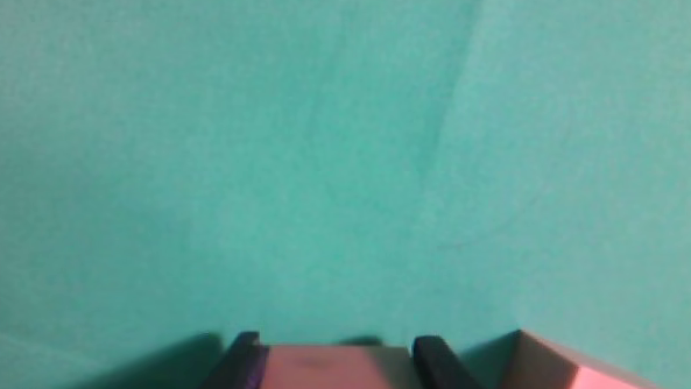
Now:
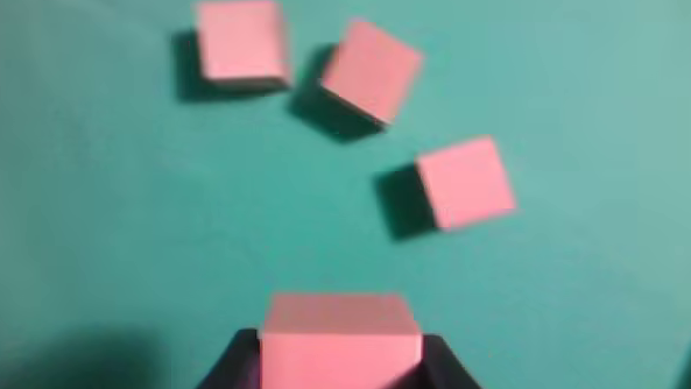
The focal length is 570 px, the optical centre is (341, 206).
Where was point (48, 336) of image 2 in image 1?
out of view
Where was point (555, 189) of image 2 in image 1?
out of view
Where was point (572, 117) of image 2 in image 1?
out of view
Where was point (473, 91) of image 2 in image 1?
out of view
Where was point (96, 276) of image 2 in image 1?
out of view
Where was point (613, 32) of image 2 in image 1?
out of view
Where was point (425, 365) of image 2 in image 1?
on the gripper
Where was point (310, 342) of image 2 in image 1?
moved
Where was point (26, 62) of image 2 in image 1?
out of view
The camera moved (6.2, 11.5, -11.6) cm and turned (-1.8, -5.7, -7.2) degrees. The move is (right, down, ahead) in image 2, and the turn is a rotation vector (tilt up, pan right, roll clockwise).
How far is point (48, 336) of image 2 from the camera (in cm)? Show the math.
Same point in image 1: out of view, so can't triangulate
Estimated depth ≈ 26.5 cm
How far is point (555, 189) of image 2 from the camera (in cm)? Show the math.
Same point in image 1: out of view, so can't triangulate
Estimated depth ≈ 25.1 cm
